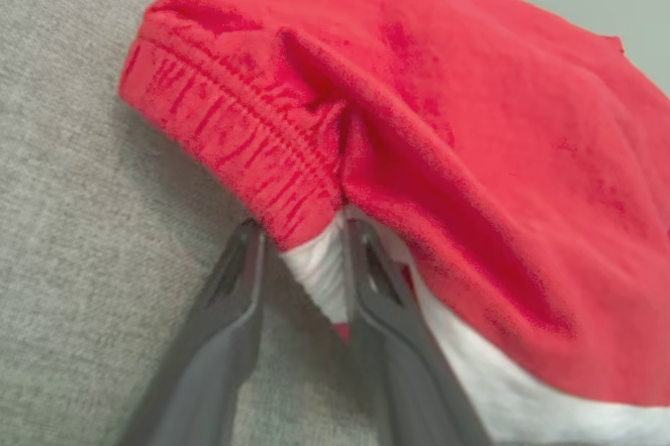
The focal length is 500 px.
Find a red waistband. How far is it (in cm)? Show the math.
Pixel: (223, 123)
Edge pixels: (138, 37), (330, 219)
Apparent size = sqrt((330 - 138)^2 + (219 - 37)^2) = 265 px
Physical size: about 5.6 cm
Distance from the camera = focal length * physical size / apparent size = 500 * 5.6 / 265 = 10.6 cm
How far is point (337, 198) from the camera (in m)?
0.102
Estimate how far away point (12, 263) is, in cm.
9.2
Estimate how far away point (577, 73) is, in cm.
12.7
